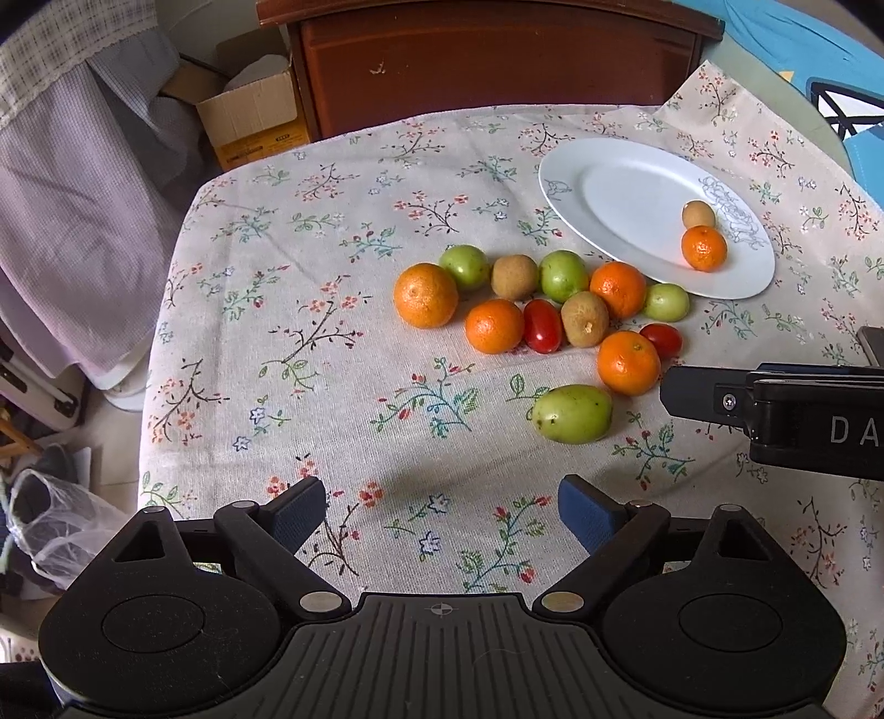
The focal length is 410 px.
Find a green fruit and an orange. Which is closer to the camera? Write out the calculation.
Green fruit: pixel (572, 413), depth ≈ 17.1 cm
Orange: pixel (425, 293), depth ≈ 20.6 cm
Comparison: 17.1 < 20.6
Closer: green fruit
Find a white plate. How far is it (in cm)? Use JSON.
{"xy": [621, 193], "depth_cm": 28.9}
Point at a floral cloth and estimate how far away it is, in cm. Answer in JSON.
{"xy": [287, 370], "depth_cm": 21.4}
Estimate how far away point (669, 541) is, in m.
0.083
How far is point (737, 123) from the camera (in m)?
0.306
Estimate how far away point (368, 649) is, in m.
0.050
